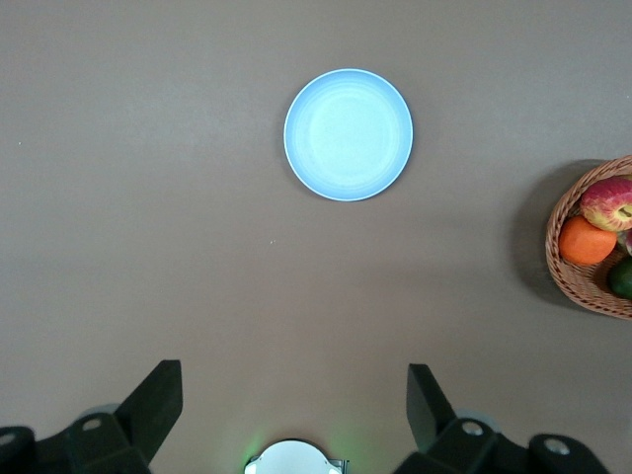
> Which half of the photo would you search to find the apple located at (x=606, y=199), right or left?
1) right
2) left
1) right
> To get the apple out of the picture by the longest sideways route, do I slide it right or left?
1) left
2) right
1) left
